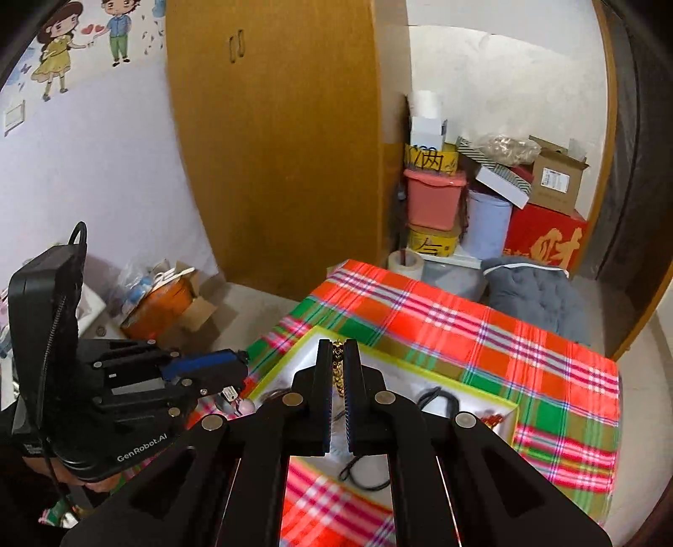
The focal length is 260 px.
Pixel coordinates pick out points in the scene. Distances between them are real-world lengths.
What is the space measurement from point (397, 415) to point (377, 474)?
0.692 feet

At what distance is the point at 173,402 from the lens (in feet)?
0.37

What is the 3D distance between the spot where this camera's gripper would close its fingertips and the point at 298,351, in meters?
0.20

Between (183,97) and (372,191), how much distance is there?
78.6cm

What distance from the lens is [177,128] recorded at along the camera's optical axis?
2.459 ft

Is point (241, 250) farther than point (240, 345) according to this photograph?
Yes

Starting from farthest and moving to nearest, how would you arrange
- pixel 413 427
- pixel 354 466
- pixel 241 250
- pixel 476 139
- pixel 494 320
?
pixel 241 250, pixel 476 139, pixel 494 320, pixel 354 466, pixel 413 427

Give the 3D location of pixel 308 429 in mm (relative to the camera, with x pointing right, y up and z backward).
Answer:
(-8, -44, -69)

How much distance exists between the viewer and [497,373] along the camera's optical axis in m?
0.28

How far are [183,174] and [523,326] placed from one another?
122.3cm

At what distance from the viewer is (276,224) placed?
0.87 meters

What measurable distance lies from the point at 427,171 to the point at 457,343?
2.268 ft

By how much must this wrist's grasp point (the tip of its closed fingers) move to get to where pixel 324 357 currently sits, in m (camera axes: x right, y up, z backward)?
(-0.006, 0.005, 0.024)

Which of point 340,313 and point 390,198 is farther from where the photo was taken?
point 390,198

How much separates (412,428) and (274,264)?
1004 mm

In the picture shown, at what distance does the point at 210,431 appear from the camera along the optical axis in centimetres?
6.0

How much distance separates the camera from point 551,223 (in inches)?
29.94

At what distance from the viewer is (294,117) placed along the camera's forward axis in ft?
1.95

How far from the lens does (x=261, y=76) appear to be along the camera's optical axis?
0.53 m

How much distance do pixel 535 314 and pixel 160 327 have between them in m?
1.17

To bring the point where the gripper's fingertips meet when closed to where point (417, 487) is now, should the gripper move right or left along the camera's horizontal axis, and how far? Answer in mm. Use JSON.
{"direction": "right", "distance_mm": 17}

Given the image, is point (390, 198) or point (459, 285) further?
point (459, 285)

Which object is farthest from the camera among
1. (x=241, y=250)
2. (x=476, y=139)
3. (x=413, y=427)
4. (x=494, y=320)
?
(x=241, y=250)

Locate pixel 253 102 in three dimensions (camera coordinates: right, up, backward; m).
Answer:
(-0.240, 0.528, -0.595)

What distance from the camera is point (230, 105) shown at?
623mm

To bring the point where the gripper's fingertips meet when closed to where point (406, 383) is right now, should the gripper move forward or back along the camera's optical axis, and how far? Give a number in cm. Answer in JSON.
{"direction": "forward", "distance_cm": 15.9}

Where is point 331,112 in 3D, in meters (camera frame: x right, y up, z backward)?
(-0.010, 0.431, -0.556)
